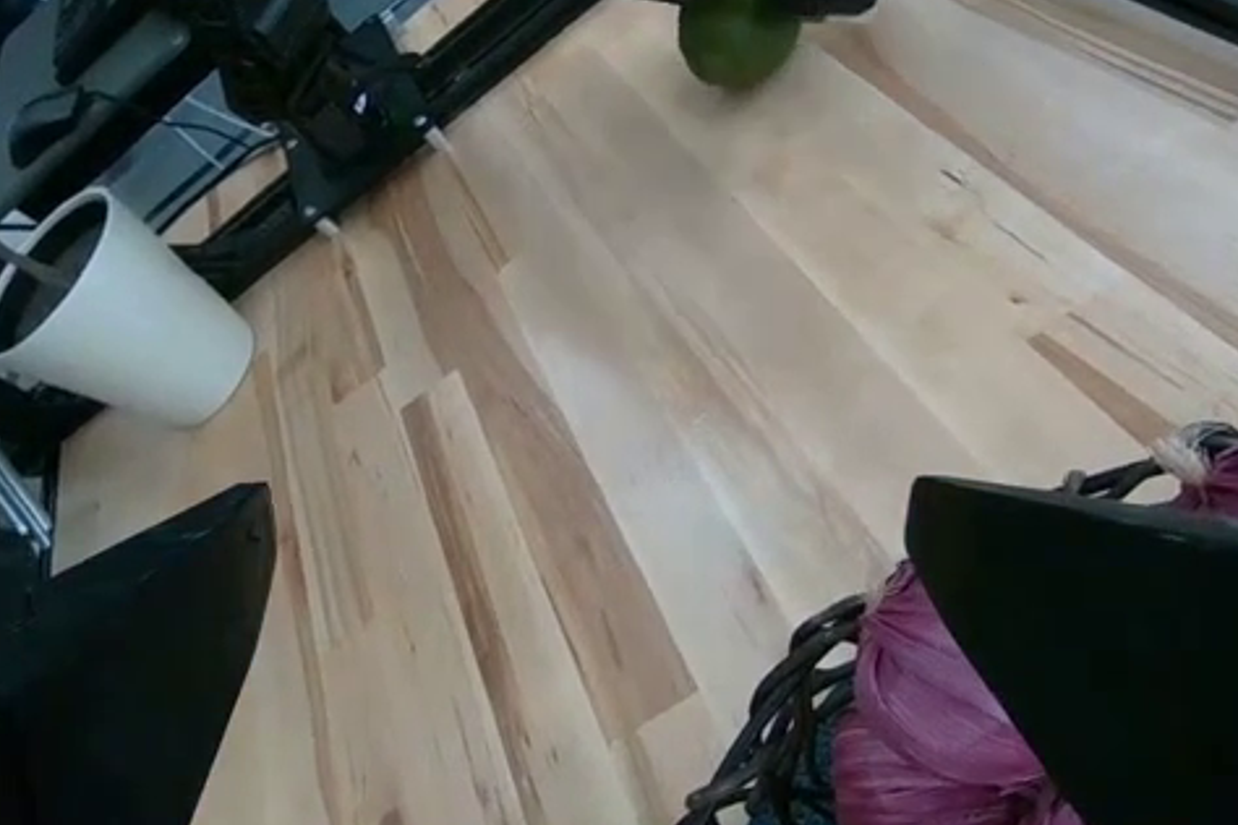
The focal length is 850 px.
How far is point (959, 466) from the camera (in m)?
0.314
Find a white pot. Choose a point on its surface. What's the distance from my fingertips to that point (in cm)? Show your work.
Where the fingertips would meet: at (600, 511), depth ≈ 10.9 cm
White pot: at (113, 304), depth ≈ 52.1 cm
Forward = object depth - fingertip depth = 52.1 - 10.9 = 41.2 cm
Right of the fingertips ≈ -26.3 cm
Down from the fingertips ≈ -5.8 cm
Straight-line distance = √(forward² + right² + down²) = √(41.2² + (-26.3)² + (-5.8)²) = 49.2 cm
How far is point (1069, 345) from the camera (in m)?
0.314
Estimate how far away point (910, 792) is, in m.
0.175
